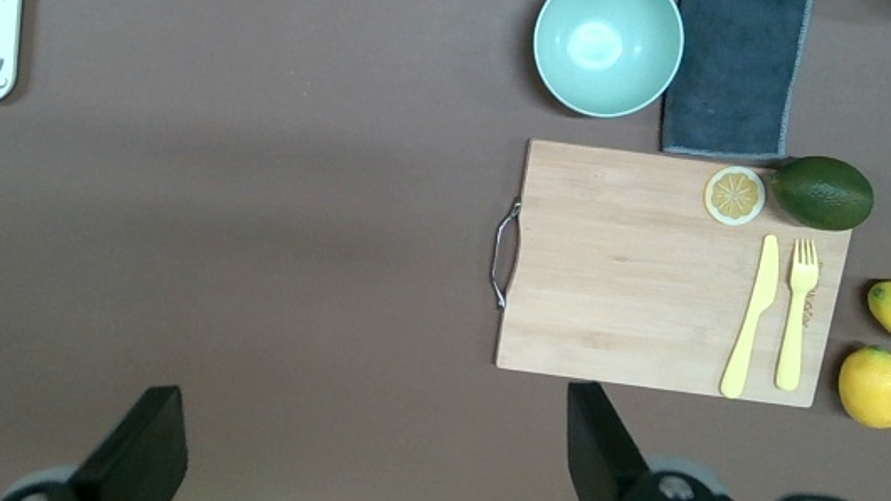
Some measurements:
Question: With the gripper camera fixed, should the lemon slice be shifted right or left to centre it horizontally?
Answer: Left

Question: Is the width of the lemon slice small enough for fingers that open to 30 millimetres?
Answer: No

Question: Up or down in the image: which way must the lemon slice move to reach the cutting board at <627, 290>?
Answer: Down

Question: Considering only horizontal position, should the cutting board at <627, 290> be moved right or left to be centred in the frame?
Answer: Left

